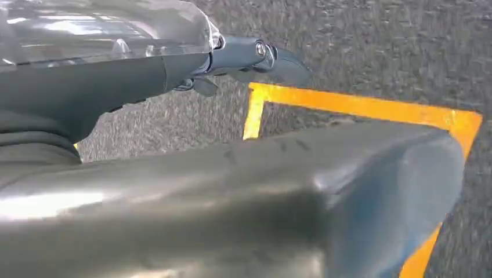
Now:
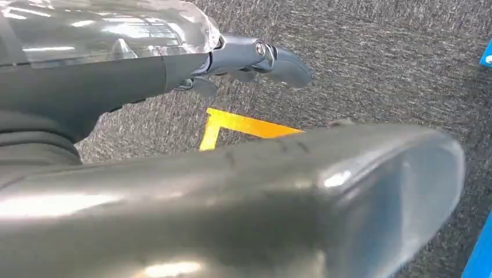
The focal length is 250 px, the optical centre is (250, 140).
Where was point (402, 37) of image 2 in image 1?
out of view
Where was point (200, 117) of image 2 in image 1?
[243, 93]
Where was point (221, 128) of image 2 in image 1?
[266, 102]
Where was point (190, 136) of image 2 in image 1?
[234, 114]
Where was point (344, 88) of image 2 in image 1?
[406, 41]
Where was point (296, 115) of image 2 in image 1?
[349, 79]
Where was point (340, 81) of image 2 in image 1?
[401, 33]
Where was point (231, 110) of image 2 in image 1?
[275, 82]
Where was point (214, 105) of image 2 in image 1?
[257, 79]
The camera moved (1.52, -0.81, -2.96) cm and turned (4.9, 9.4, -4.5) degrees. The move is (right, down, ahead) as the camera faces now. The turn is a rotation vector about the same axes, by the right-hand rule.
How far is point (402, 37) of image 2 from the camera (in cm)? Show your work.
Match in image 1: out of view, so can't triangulate
Estimated depth: about 47.9 cm
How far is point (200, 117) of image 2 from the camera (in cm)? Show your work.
Match in image 1: (243, 93)
Lens distortion: small
Corrected for the turn = (243, 93) rotated by (-4.9, -9.4, 4.5) degrees = (205, 112)
Parallax in x = 205 - 200 = 5 px, too small to triangulate
Estimated depth: about 57.3 cm
